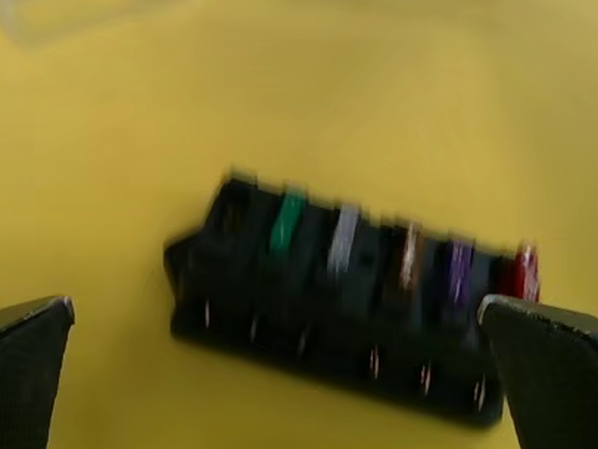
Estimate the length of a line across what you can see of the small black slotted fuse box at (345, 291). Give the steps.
True size ≈ 4.4 cm
Opposite edges: (322, 377), (366, 218)
Apparent size = sqrt((366 - 322)^2 + (377 - 218)^2) = 165 px
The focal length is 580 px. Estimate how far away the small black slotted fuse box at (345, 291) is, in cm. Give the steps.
Depth = focal length * true size / apparent size = 580 * 4.4 / 165 = 15.5 cm
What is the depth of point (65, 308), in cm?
9.7
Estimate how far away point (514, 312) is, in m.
0.090
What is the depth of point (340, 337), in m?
0.148
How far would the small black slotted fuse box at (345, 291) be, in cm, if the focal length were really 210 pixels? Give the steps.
Depth = focal length * true size / apparent size = 210 * 4.4 / 165 = 5.6 cm
